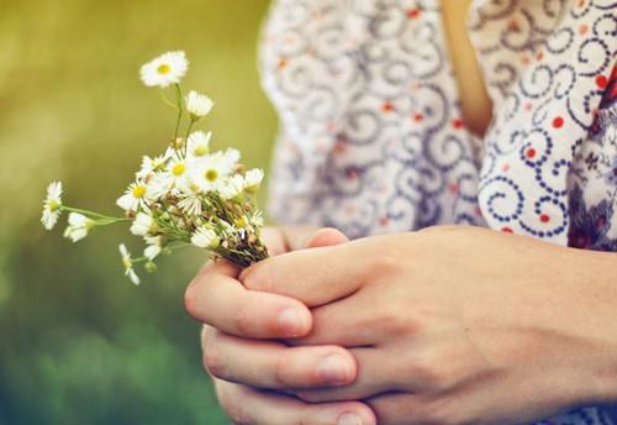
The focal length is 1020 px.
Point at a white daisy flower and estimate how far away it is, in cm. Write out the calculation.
Position in the image: (52, 205)
Edges: (47, 229), (56, 182)
Apparent size = √((56 - 47)² + (229 - 182)²) = 48 px
Actual size ≈ 1.6 cm
Distance from the camera = focal length × actual size / apparent size = 1020 × 1.6 / 48 = 34.0 cm
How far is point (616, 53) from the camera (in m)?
0.39
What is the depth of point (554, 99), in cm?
40.2
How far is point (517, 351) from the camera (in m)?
0.34
